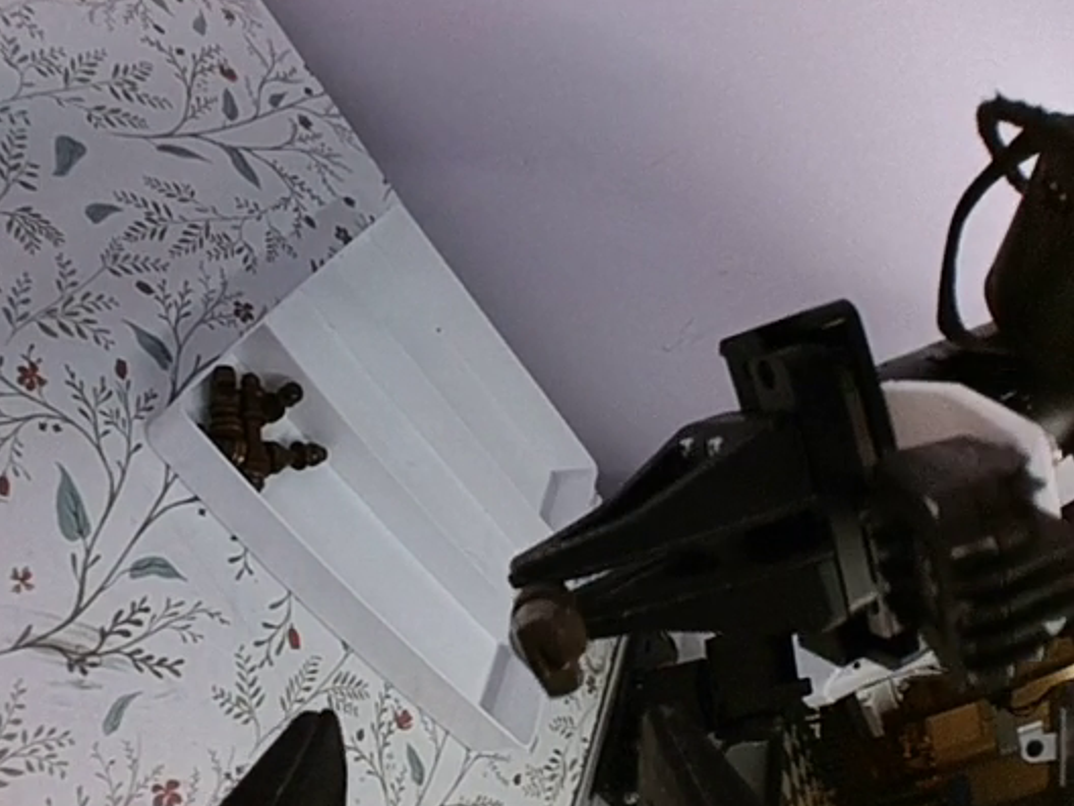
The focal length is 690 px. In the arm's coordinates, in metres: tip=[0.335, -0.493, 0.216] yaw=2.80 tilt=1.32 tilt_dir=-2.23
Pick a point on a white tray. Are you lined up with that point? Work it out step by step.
White tray: pixel (452, 467)
Going straight down, the gripper lands at: (53, 769)
Offset right in the image ≈ 0.199 m
Offset up in the image ≈ 0.245 m
Image right, in the arm's axes = (cos(yaw), sin(yaw)) = (cos(2.80), sin(2.80)) = (-0.942, 0.335)
Image up, in the arm's axes = (-sin(yaw), cos(yaw)) = (-0.335, -0.942)
Move = offset right * image right + offset up * image up = 0.199 * (-0.942, 0.335) + 0.245 * (-0.335, -0.942) = (-0.270, -0.164) m
Goal = tip + move = (0.335, -0.493) + (-0.270, -0.164) = (0.065, -0.657) m
Distance to move = sqrt((-0.270)^2 + (-0.164)^2) = 0.316 m
Lined up (within 0.02 m)? 0.316 >= 0.02, so no
